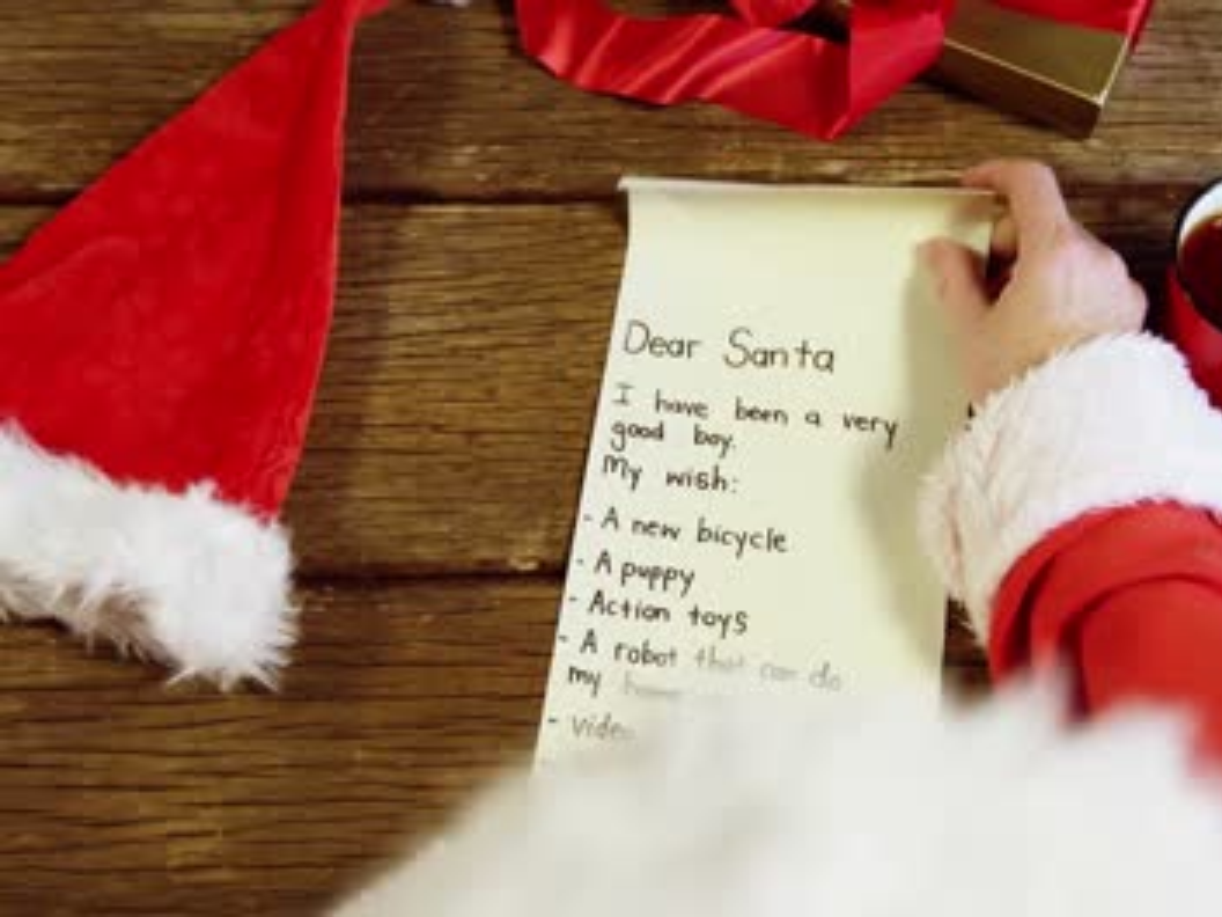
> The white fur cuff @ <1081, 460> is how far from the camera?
Approximately 1.072 metres.
